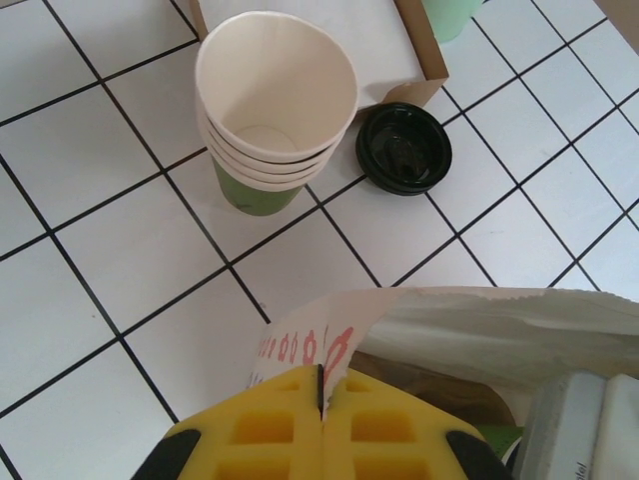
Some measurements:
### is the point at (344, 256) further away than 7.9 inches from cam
yes

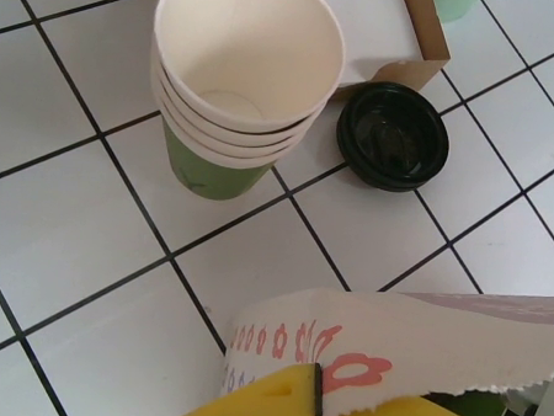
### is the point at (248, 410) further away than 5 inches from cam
no

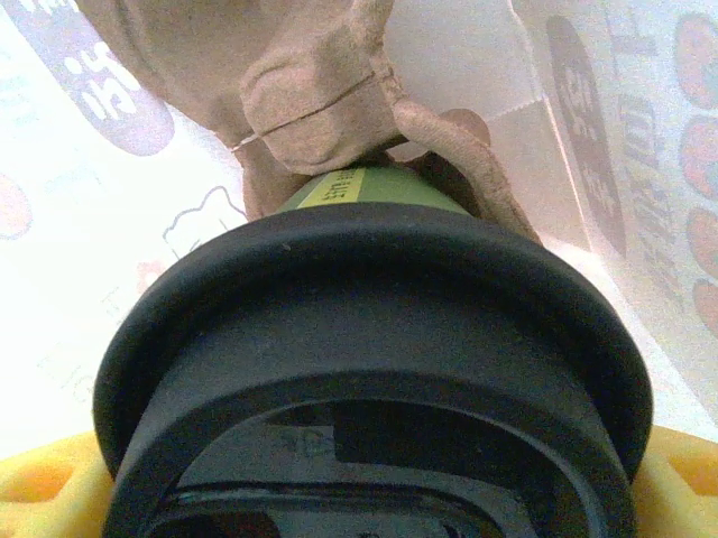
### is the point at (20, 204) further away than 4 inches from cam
yes

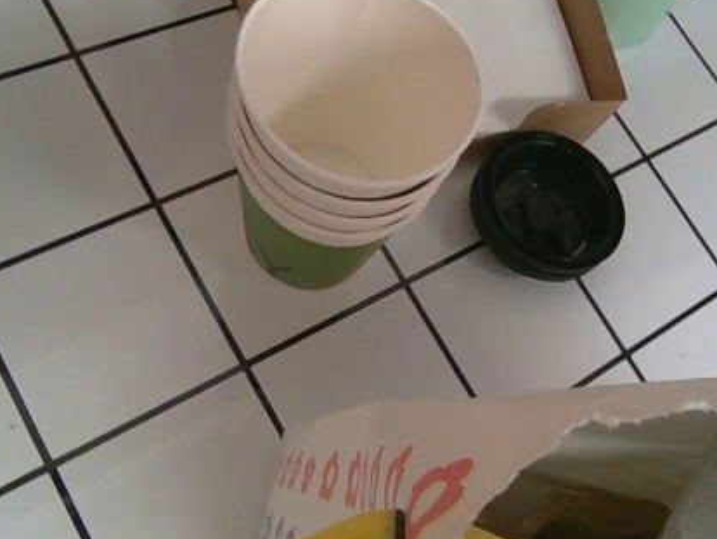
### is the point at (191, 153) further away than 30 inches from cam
no

